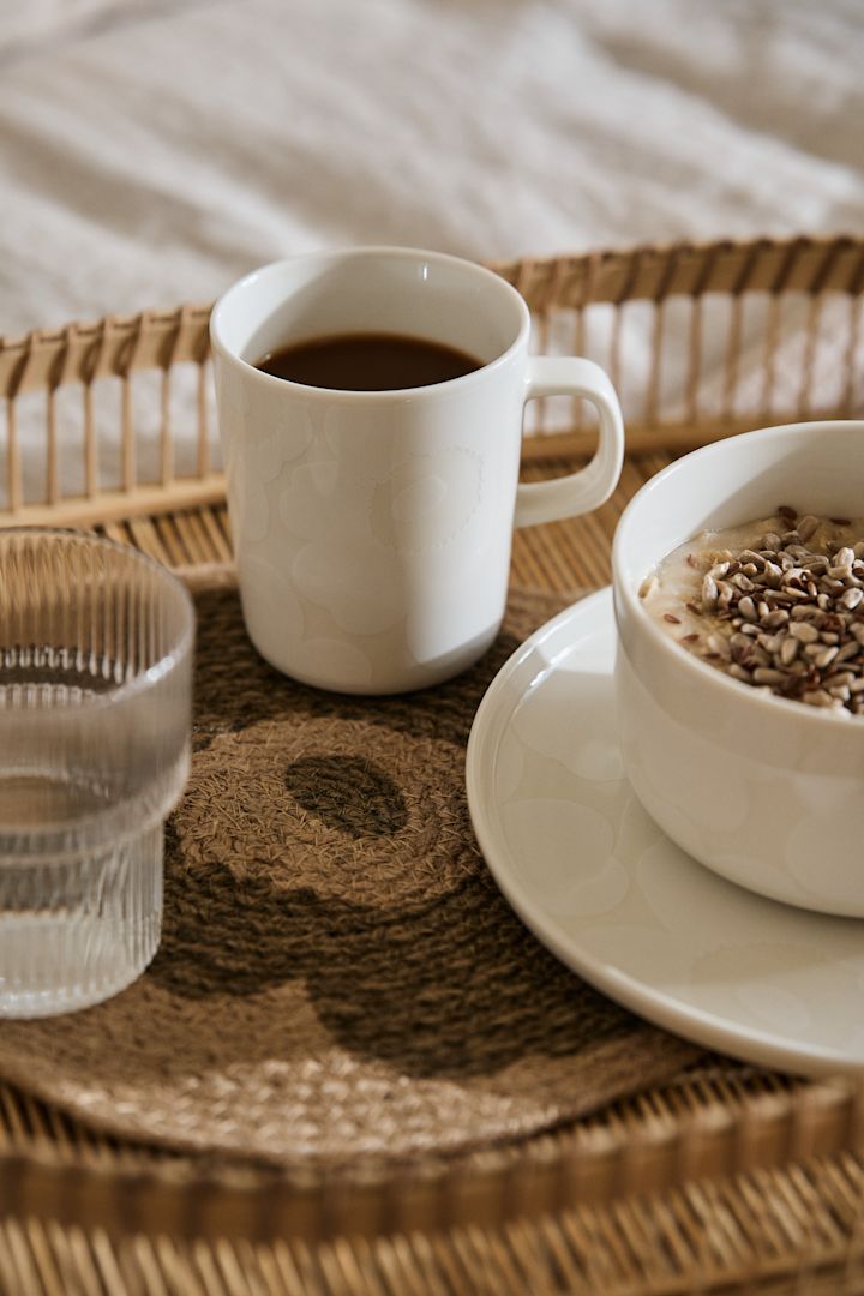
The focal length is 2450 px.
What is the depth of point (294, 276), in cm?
62.7
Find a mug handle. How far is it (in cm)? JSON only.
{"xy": [604, 457], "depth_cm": 62.3}
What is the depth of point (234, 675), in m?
0.625
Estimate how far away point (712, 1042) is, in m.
0.523
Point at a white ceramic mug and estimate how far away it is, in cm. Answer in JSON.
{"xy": [387, 466], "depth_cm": 57.9}
